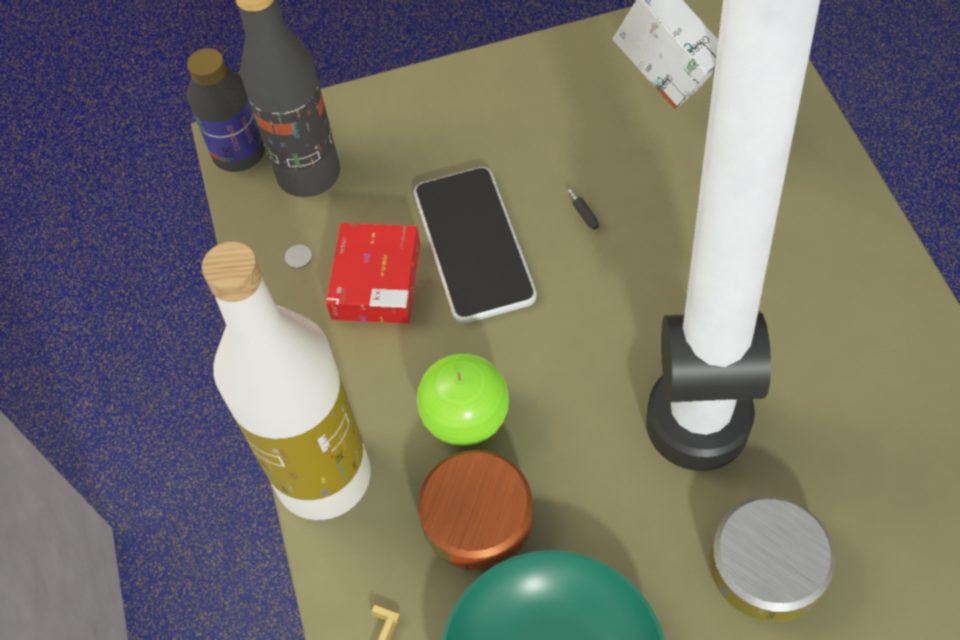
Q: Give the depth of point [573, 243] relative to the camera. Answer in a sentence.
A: Its depth is about 100 cm.
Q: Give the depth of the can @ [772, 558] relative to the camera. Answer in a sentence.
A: Its depth is about 81 cm.
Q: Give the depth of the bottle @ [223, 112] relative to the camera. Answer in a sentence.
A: Its depth is about 99 cm.
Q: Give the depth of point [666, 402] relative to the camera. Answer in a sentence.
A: Its depth is about 88 cm.
